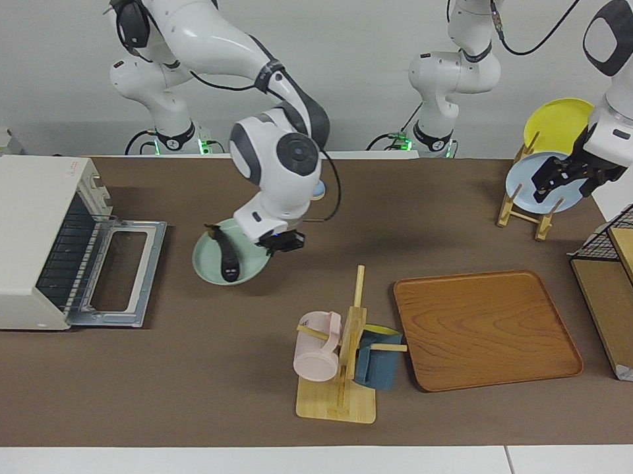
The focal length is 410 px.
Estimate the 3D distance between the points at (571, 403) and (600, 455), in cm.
9.9
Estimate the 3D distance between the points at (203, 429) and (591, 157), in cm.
83.7
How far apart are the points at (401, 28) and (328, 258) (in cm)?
104.7
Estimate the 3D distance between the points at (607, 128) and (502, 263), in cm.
52.3
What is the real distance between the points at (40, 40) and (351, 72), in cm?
120.9
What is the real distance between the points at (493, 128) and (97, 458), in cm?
200.9
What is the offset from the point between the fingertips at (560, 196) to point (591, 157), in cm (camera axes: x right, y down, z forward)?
-2.9, -5.0, -12.2
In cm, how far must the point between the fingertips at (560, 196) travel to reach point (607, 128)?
20.9
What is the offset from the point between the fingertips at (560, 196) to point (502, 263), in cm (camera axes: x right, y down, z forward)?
3.0, 14.2, 28.1
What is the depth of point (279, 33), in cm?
154.9
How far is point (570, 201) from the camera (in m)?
1.055
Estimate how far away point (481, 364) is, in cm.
87.9
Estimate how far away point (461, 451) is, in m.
0.781
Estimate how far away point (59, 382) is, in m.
0.846
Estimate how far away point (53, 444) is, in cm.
77.9
